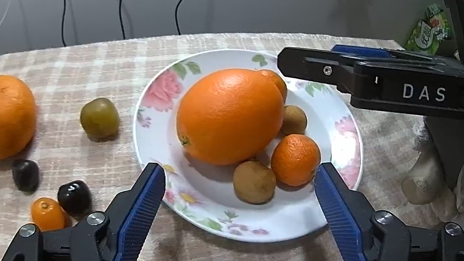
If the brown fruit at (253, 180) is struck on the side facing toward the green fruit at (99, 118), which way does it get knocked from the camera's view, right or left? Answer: right
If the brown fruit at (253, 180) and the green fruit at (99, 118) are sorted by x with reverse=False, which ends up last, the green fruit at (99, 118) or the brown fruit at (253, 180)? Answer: the brown fruit
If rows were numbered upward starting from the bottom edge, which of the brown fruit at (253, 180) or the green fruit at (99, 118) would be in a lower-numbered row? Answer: the brown fruit
